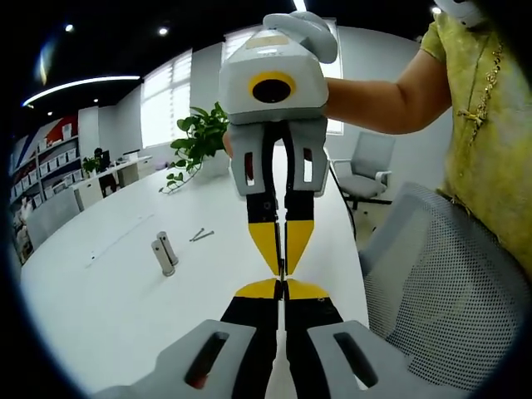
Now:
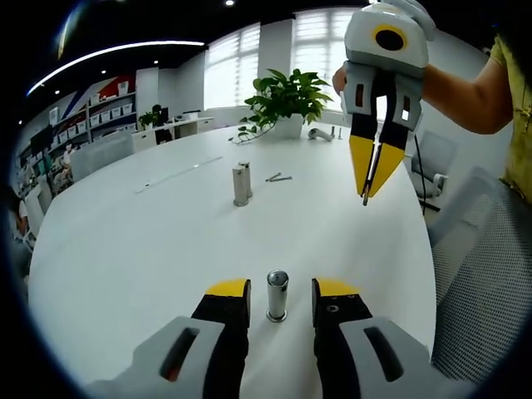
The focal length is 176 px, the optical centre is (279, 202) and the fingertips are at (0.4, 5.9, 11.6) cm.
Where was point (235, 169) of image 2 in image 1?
[153, 244]
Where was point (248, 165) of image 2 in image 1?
[165, 237]
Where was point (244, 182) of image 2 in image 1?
[165, 253]
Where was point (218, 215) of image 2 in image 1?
[149, 288]
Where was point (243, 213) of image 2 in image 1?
[171, 282]
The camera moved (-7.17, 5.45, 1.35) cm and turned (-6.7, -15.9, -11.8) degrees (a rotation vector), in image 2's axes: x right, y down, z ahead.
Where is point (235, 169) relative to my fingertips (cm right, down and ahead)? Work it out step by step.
In image 1: (153, 244)
Lens distortion: too large to triangulate
Estimated depth ≈ 26.0 cm
Right of the camera ≈ -6.6 cm
Down from the camera ≈ -5.1 cm
Offset = (right, down, depth) − fingertips = (-6.6, -5.1, 26.0) − (0.4, 5.9, 11.6) = (-7.0, -11.0, 14.4) cm
Would closing now pinch that exact spot? no
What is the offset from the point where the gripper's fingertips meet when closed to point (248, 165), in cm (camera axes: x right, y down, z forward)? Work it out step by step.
In image 1: (165, 237)
Lens distortion: too large to triangulate
Estimated depth ≈ 28.7 cm
Right of the camera ≈ -5.2 cm
Down from the camera ≈ -6.2 cm
Offset = (right, down, depth) − fingertips = (-5.2, -6.2, 28.7) − (0.4, 5.9, 11.6) = (-5.6, -12.1, 17.1) cm
Would closing now pinch that exact spot? no
